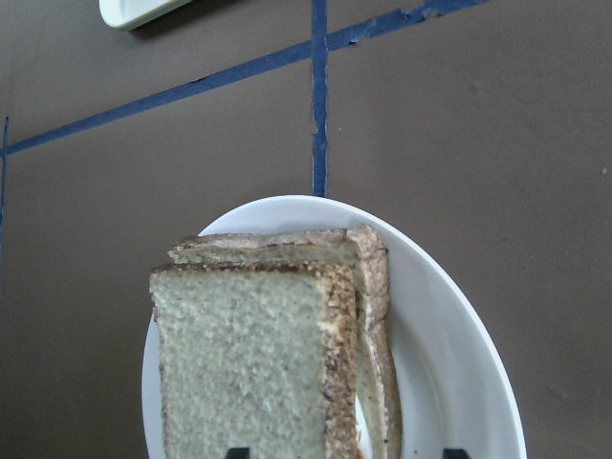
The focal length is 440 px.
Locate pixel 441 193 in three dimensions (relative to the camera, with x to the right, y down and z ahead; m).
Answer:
(0.060, -0.015, 0.198)

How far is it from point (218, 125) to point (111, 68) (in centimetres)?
14.5

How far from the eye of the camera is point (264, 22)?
26.7cm

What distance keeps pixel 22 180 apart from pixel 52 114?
8.0 cm

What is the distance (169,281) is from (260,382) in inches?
2.57

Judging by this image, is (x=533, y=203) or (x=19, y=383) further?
(x=19, y=383)

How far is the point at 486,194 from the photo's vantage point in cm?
18.6

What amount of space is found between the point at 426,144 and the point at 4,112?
0.49 metres

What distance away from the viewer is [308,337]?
16.1cm

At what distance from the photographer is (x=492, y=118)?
0.615 feet

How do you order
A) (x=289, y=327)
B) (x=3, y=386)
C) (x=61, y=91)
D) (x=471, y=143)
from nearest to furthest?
(x=289, y=327), (x=471, y=143), (x=61, y=91), (x=3, y=386)

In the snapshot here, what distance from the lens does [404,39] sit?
215 mm

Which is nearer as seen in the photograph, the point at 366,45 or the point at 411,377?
the point at 411,377

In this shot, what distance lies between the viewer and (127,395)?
31.9 cm

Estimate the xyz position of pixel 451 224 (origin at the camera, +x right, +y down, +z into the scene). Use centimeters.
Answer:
(6.3, -0.2, 19.3)

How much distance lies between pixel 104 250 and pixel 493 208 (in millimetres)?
291

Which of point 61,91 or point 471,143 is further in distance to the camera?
point 61,91

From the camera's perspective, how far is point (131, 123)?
340 millimetres

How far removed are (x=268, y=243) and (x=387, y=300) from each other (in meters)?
0.06

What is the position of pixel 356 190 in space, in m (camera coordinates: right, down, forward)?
(0.025, -0.019, 0.223)

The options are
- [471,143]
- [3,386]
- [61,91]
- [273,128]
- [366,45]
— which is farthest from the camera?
[3,386]

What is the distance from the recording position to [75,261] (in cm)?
37.4

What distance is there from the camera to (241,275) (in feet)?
0.58
